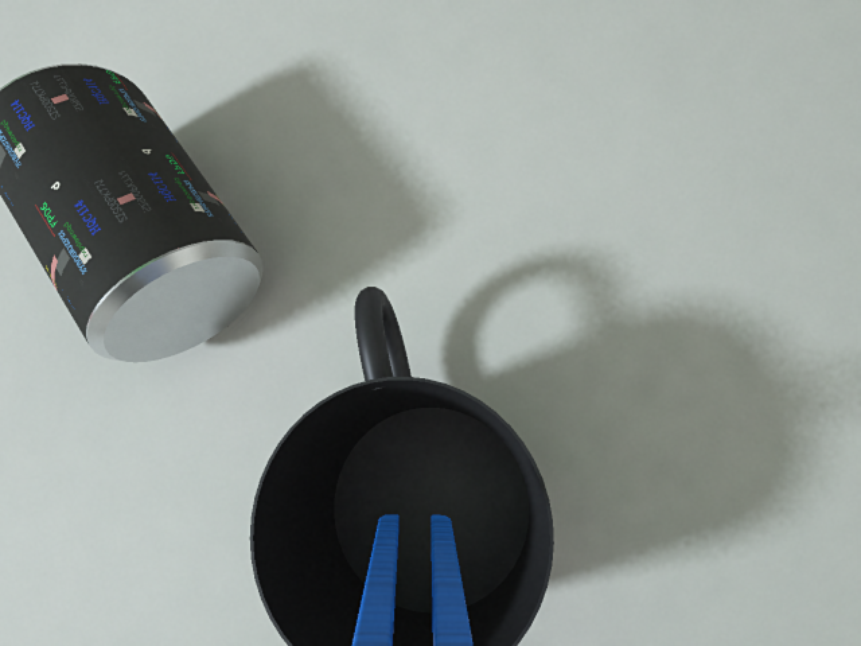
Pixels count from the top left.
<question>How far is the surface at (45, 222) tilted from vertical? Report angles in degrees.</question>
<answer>Around 65°.</answer>
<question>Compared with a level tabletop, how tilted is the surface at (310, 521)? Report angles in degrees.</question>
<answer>Around 87°.</answer>
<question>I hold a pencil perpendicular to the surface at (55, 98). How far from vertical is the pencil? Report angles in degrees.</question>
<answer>Around 22°.</answer>
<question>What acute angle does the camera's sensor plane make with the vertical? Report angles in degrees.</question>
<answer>Around 76°.</answer>
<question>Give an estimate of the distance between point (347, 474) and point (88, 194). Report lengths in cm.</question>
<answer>Around 15 cm.</answer>
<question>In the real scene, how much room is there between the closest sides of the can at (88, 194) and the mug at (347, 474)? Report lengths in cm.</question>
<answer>Around 5 cm.</answer>
